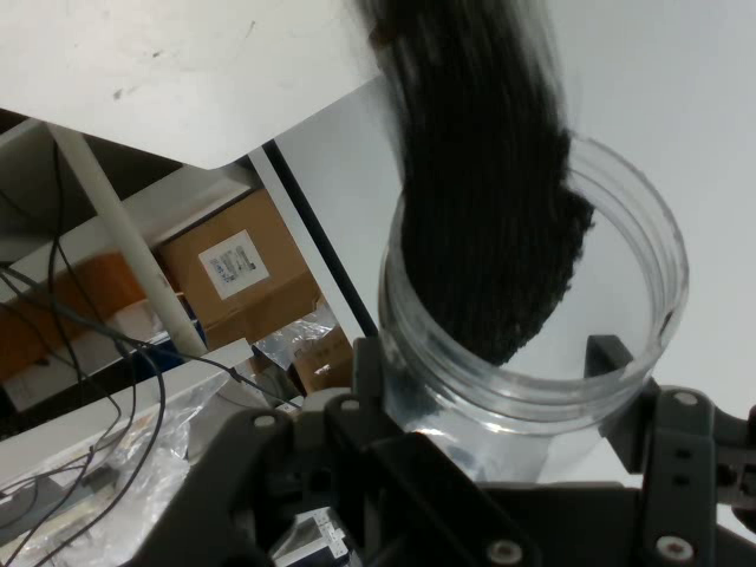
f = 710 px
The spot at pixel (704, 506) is 273 mm above the work surface.
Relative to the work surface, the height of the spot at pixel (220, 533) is 240 mm.
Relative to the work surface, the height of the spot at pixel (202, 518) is 237 mm.
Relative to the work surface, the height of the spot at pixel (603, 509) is 269 mm.
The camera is 227 mm above the work surface.
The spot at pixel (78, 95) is 0 mm above the work surface.
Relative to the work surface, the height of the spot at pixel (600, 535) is 270 mm.
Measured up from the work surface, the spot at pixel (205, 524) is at 238 mm.
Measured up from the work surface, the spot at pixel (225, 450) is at 231 mm.
